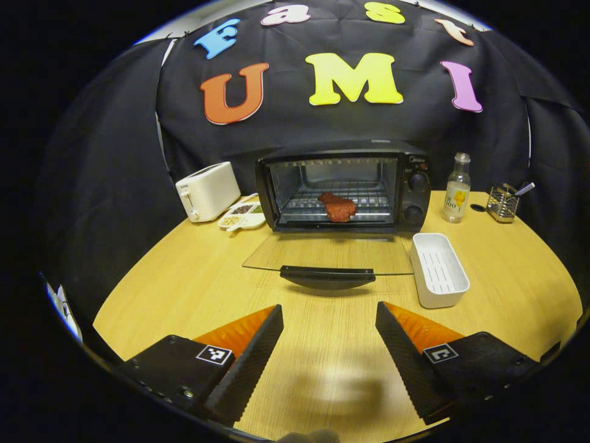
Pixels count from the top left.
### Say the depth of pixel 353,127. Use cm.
54.6cm.

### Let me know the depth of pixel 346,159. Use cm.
30.9cm.

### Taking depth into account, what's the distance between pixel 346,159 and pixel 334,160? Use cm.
2.0cm.

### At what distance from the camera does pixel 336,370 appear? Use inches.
6.2in.

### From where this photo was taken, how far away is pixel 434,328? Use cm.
7.7cm.

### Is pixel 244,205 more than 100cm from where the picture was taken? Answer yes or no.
No.

